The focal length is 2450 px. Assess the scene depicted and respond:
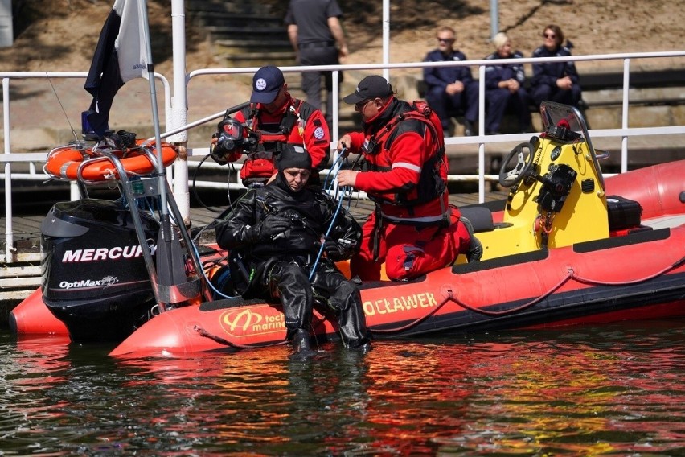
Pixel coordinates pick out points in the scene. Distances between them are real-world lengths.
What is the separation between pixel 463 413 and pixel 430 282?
3557 millimetres

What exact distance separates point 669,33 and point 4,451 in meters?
20.3

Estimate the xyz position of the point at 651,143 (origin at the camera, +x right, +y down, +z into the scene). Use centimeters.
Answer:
(317, -87, 2511)

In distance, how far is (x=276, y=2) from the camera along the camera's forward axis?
104 ft

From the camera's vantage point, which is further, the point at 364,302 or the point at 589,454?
the point at 364,302

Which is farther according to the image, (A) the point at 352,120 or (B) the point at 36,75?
(A) the point at 352,120

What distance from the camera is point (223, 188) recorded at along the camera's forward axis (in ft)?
73.6

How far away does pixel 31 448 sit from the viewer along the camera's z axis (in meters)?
11.6

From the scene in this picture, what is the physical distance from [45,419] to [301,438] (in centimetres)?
151

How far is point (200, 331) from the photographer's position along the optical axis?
15.0 meters

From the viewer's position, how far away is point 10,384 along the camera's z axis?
1398cm

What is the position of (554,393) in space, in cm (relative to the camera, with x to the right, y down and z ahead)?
(113, 88, 1309)

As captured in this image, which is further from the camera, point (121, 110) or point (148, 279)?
point (121, 110)

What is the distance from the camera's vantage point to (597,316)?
16469mm

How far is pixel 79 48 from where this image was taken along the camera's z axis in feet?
98.8

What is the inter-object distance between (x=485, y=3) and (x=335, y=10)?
33.0ft

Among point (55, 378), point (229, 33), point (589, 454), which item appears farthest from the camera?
point (229, 33)

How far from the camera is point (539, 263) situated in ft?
53.4

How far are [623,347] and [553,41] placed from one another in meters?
7.67

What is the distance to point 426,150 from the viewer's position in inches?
612

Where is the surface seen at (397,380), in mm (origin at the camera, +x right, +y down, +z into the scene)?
(307, 845, 13664)

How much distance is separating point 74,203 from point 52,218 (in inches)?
17.4

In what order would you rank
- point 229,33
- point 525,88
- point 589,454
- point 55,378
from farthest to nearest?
1. point 229,33
2. point 525,88
3. point 55,378
4. point 589,454
